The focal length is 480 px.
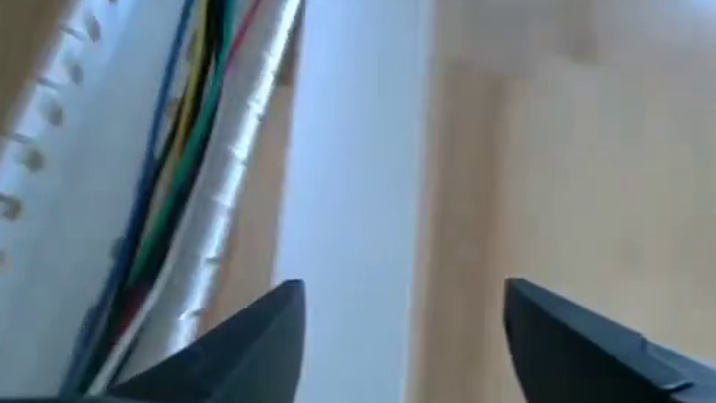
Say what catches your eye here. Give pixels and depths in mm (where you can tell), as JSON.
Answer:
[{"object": "wooden table", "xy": [598, 148], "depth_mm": 236}, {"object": "slotted white channel strip", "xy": [22, 177], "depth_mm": 146}, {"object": "cables", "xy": [189, 119]}, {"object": "flat white strip", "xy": [357, 177], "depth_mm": 185}]

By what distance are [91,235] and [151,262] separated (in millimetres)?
20

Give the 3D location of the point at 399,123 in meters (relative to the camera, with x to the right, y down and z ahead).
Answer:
(0.017, -0.032, 0.197)

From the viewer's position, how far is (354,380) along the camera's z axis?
0.561ft

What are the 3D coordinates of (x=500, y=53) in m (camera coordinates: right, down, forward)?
(0.067, -0.069, 0.223)

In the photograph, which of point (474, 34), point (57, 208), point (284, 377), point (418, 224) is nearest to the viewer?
point (284, 377)

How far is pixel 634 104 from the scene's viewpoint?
0.251 meters

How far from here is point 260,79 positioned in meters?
0.178

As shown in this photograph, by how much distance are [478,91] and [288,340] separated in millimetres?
162

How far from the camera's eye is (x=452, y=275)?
0.193m

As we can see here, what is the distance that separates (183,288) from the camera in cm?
15.6

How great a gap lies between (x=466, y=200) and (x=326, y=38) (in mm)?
88

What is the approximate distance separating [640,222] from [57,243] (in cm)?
25.4

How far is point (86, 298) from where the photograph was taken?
0.146 metres

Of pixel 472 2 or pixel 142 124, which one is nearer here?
pixel 142 124

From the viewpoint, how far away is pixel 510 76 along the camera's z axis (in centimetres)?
22.3

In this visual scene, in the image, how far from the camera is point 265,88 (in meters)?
0.178

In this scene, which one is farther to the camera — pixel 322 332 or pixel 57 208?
pixel 322 332
